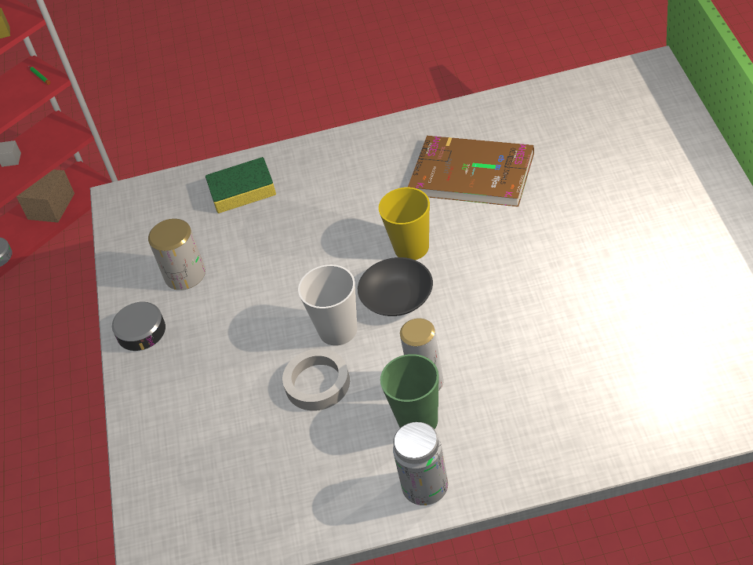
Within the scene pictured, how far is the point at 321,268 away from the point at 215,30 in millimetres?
1946

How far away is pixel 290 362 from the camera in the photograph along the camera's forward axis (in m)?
2.009

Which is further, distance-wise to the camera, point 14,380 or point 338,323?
point 14,380

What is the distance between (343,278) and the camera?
6.632ft

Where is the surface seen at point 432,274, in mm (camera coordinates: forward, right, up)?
(2121, 95, 14)

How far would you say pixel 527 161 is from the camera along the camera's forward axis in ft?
7.341

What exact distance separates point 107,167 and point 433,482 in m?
1.807

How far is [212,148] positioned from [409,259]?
1.439 meters

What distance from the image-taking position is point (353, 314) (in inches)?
79.19

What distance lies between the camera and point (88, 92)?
12.020 ft

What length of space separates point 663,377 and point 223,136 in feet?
6.039

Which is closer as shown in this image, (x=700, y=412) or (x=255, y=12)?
(x=700, y=412)

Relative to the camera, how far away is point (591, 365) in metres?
1.950

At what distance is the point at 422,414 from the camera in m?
1.853

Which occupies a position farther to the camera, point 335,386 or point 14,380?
point 14,380

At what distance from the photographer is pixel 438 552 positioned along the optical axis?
2514 mm

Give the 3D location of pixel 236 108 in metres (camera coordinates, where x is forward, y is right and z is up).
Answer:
(3.518, -0.393, 0.487)
